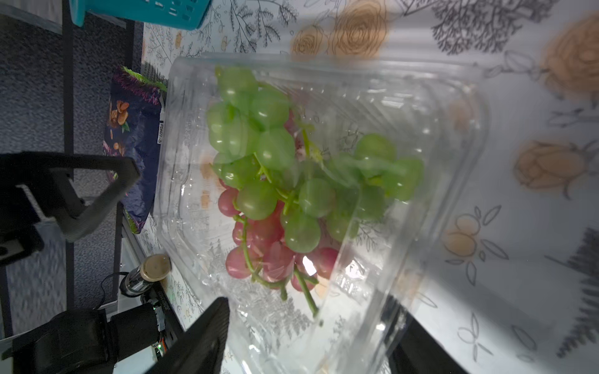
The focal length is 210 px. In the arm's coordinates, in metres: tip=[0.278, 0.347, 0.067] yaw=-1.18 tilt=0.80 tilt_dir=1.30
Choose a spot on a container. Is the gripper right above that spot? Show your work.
Container: pixel (279, 330)
Going straight down, the gripper lands at: (354, 273)
Gap right in the picture ≈ -0.073 m
Gap up in the picture ≈ -0.067 m
Picture right, in the arm's axes = (cos(yaw), sin(yaw)) = (cos(-1.18), sin(-1.18)) = (0.381, -0.925)
Picture up, in the arm's axes = (-sin(yaw), cos(yaw)) = (0.925, 0.381)
Move = gap right * picture right + gap up * picture up = -0.073 * (0.381, -0.925) + (-0.067) * (0.925, 0.381) = (-0.090, 0.042) m
Target = tip + move = (0.278, 0.347) + (-0.090, 0.042) = (0.188, 0.389) m
Distance to move = sqrt((-0.090)^2 + 0.042^2) = 0.099 m
Lined up (within 0.02 m)? 0.099 >= 0.02, so no
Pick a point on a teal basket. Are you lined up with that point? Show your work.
Teal basket: pixel (175, 13)
Going straight down, the gripper lands at: (354, 273)
Gap right in the picture ≈ -0.199 m
Gap up in the picture ≈ 0.230 m
Picture right, in the arm's axes = (cos(yaw), sin(yaw)) = (cos(-1.18), sin(-1.18)) = (0.381, -0.925)
Picture up, in the arm's axes = (-sin(yaw), cos(yaw)) = (0.925, 0.381)
Move = gap right * picture right + gap up * picture up = -0.199 * (0.381, -0.925) + 0.230 * (0.925, 0.381) = (0.137, 0.272) m
Target = tip + move = (0.278, 0.347) + (0.137, 0.272) = (0.415, 0.619) m
Distance to move = sqrt(0.137^2 + 0.272^2) = 0.305 m
Lined up (within 0.02 m)? 0.305 >= 0.02, so no
